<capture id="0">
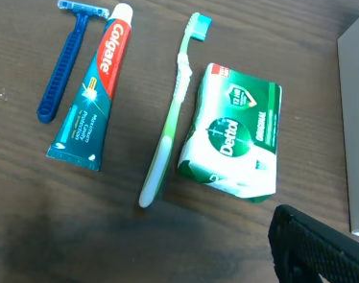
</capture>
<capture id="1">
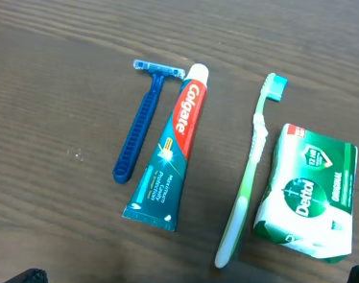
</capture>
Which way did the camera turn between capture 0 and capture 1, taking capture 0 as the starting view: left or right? Left
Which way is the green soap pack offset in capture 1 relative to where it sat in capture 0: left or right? Right
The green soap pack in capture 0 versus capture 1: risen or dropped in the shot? Risen
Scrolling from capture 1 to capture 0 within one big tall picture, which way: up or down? Down
